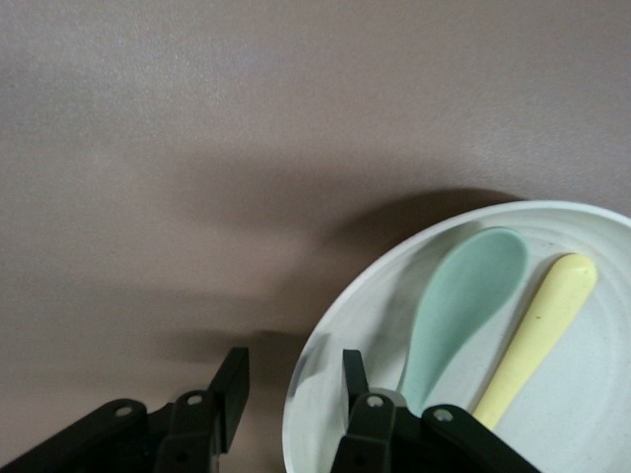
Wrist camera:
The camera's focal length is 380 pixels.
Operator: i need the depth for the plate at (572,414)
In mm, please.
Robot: 203 mm
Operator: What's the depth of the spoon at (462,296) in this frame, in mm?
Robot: 166 mm
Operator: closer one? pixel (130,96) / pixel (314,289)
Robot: pixel (130,96)
